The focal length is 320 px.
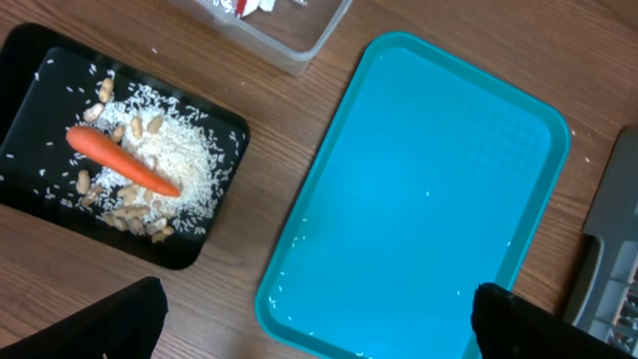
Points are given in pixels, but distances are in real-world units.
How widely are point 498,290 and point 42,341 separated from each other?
0.331 feet

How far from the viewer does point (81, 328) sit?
0.063 metres

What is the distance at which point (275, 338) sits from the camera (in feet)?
1.285

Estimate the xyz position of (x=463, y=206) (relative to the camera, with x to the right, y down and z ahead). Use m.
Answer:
(0.189, 0.035, 0.428)

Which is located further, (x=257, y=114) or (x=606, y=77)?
(x=606, y=77)

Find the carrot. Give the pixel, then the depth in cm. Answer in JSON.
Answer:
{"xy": [120, 160], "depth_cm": 35.5}

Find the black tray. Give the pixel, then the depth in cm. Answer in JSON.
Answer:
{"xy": [30, 60], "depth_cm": 35.9}

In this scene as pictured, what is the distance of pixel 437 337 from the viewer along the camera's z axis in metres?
0.426

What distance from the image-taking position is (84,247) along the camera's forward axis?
38.1 centimetres

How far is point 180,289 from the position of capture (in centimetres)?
39.3

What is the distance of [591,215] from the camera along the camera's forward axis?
0.446m

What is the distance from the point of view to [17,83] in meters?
0.355

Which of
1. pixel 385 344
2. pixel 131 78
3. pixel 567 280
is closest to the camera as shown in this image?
pixel 131 78

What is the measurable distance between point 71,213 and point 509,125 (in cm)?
55.9

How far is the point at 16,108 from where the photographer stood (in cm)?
36.3

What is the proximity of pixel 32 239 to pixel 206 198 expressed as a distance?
206 millimetres

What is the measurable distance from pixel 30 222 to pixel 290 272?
310 mm

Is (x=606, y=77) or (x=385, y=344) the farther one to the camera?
(x=606, y=77)

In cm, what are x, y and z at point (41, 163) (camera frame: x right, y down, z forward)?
(-32.3, -2.0, 37.1)
